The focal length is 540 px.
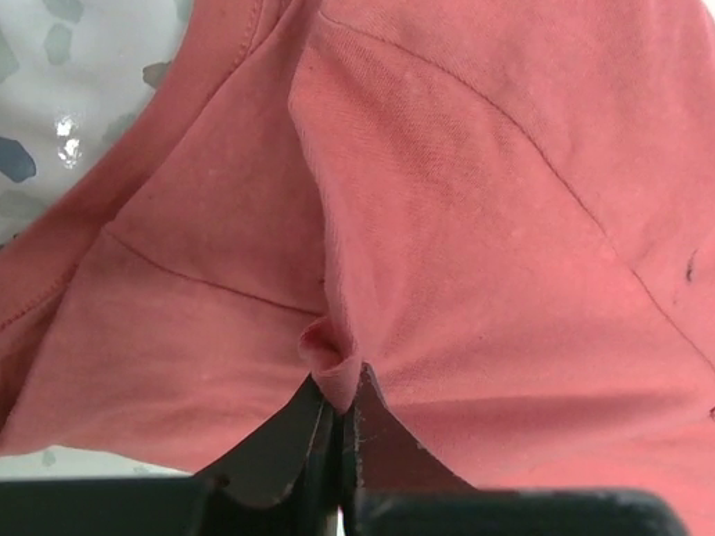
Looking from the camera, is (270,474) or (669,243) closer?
(270,474)

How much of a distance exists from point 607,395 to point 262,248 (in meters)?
0.16

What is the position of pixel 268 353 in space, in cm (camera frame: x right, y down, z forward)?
(-3.3, 3.2, 19.9)

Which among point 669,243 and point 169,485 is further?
point 669,243

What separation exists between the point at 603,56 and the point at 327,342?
12.1 cm

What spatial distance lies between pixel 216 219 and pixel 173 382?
2.52 inches

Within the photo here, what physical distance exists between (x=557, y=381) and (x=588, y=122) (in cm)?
10.2

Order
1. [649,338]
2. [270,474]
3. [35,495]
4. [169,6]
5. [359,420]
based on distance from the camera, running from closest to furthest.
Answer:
[35,495], [270,474], [359,420], [169,6], [649,338]

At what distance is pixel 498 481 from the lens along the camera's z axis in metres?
0.23

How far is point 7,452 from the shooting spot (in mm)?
185

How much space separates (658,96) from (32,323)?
0.719ft

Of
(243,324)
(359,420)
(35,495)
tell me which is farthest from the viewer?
(243,324)

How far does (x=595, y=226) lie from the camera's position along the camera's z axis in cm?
19.0

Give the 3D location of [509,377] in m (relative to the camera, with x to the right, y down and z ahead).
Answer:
(0.059, 0.042, 0.206)

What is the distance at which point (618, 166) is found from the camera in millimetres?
182

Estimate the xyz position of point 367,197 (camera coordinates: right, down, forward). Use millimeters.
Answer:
(3, -22, 167)

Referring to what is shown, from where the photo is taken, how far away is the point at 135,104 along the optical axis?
167 millimetres

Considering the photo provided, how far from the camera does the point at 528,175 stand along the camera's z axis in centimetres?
17.6

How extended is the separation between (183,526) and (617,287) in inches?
8.06

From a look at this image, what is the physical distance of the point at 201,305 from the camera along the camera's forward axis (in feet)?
0.61

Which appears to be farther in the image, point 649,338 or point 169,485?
point 649,338

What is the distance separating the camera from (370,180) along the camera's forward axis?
16.6 cm

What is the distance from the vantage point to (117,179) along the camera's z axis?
0.556ft
